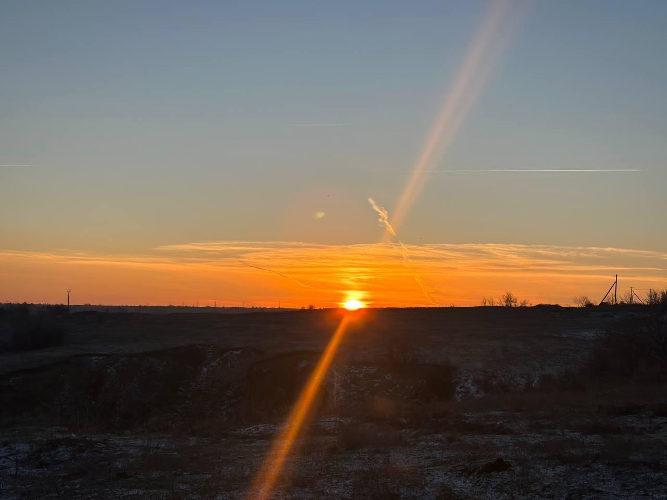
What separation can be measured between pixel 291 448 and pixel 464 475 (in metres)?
5.96

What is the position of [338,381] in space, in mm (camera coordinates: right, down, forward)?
(241, 6404, 30531)

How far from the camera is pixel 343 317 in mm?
60688

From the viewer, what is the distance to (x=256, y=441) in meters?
19.6

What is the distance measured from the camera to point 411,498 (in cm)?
1211

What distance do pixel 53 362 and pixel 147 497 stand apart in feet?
76.0

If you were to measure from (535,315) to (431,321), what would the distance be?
31.1ft

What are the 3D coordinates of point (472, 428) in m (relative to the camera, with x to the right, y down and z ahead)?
(4.33, 5.54, 19.48)

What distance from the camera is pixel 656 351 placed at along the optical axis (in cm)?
3184

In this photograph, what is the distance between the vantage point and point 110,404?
29.9 m

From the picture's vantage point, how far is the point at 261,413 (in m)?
26.3

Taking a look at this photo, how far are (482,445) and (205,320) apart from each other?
42.3 meters

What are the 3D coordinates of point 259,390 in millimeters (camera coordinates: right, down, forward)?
(-3583, 6850, 30484)

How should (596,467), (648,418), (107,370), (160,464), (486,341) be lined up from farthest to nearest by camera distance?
(486,341)
(107,370)
(648,418)
(160,464)
(596,467)

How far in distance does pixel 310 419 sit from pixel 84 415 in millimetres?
11424

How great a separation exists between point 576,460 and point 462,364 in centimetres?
1857

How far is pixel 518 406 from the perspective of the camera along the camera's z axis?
76.5 feet

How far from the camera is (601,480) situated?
12281mm

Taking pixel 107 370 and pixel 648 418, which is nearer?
pixel 648 418

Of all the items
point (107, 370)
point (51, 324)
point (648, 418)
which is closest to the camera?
point (648, 418)

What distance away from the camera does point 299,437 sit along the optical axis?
19.6 metres

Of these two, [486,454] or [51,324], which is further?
[51,324]

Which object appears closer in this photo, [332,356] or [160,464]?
[160,464]
